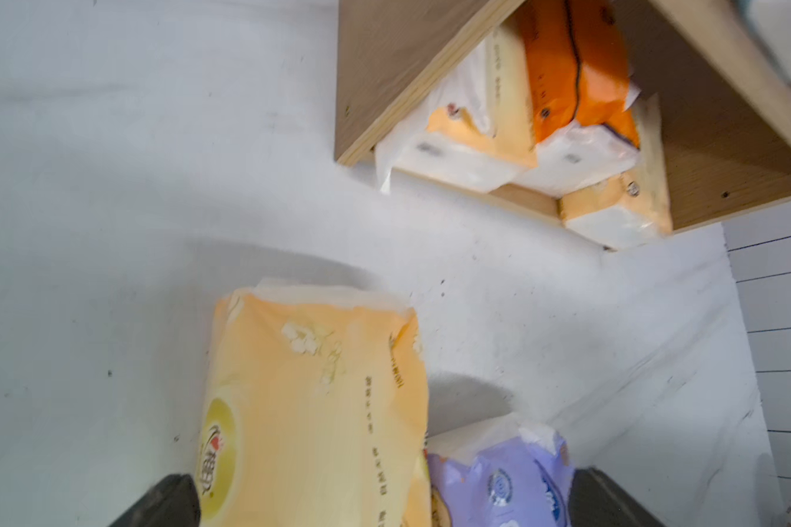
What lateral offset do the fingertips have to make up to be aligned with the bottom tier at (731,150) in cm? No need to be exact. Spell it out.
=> thirty centimetres right
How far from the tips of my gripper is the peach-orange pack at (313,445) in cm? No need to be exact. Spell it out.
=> six centimetres
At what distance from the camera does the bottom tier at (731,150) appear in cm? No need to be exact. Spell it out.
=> thirty-three centimetres
